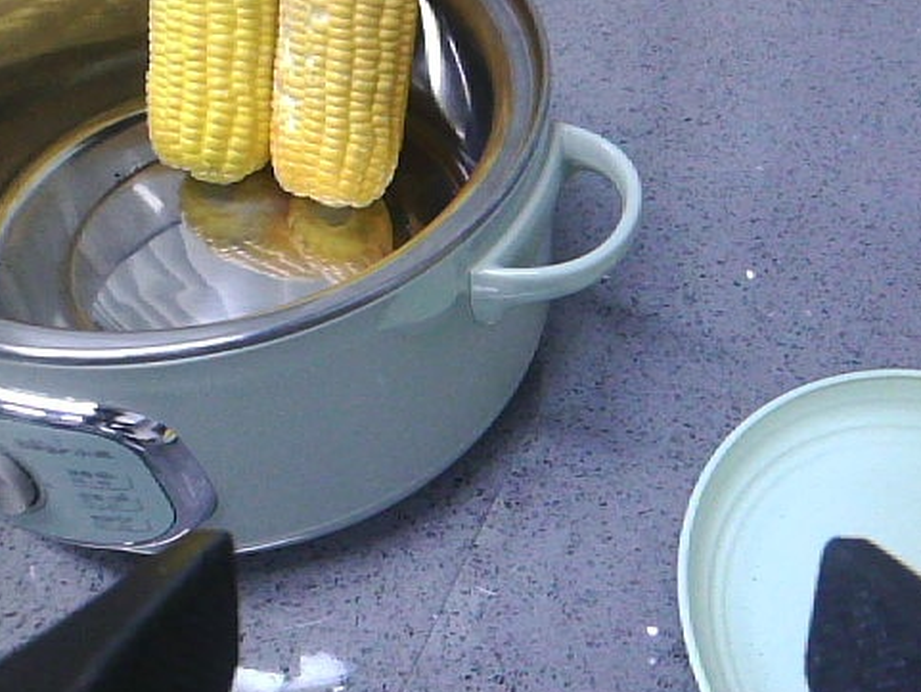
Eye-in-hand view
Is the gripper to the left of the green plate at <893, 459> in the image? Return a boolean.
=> True
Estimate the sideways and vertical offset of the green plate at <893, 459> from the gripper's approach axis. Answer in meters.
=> 0.142m to the right; 0.097m down.
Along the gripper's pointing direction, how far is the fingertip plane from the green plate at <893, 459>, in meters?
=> Roughly 0.232m.
